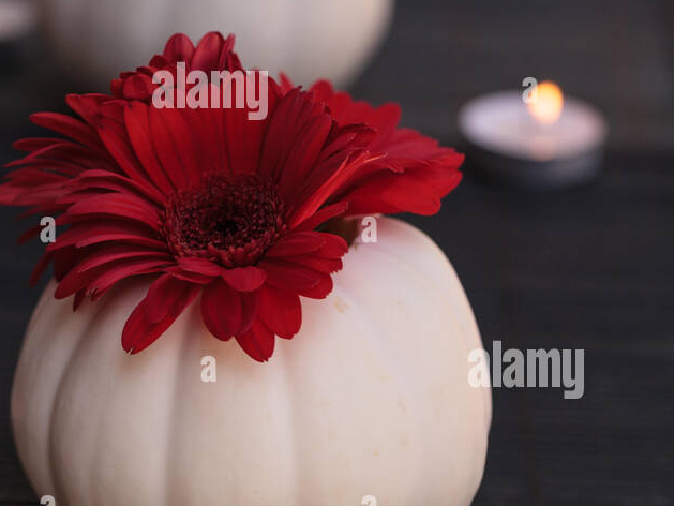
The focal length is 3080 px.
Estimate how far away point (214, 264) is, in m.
0.67
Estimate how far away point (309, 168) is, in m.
0.68
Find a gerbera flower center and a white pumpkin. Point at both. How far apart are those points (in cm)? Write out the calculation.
Gerbera flower center: pixel (224, 218), depth ≈ 68.3 cm
White pumpkin: pixel (266, 432), depth ≈ 66.7 cm
Difference in the image plane ≈ 4.7 cm
Depth difference = 68.3 − 66.7 = 1.6 cm
Straight-line distance = √(difference in the image plane² + depth difference²) = √(4.7² + 1.6²) = 5.0 cm
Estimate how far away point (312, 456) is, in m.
0.67
